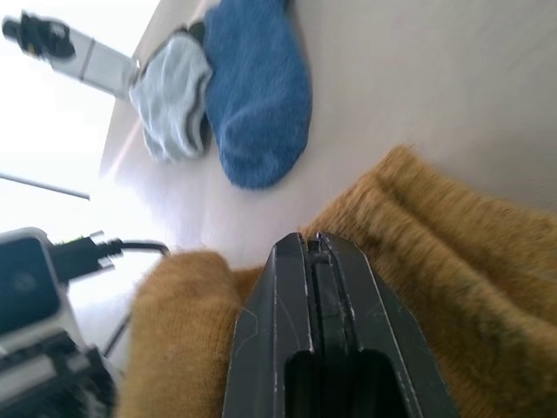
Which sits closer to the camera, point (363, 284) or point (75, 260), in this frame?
point (363, 284)
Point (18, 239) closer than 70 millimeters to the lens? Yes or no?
no
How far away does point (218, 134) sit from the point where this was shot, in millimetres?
215 millimeters
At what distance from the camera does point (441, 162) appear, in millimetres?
103 millimeters
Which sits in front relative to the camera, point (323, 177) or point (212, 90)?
point (323, 177)
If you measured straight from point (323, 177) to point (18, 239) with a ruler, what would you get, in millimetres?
139 millimeters
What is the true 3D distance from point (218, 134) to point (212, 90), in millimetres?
32 millimeters
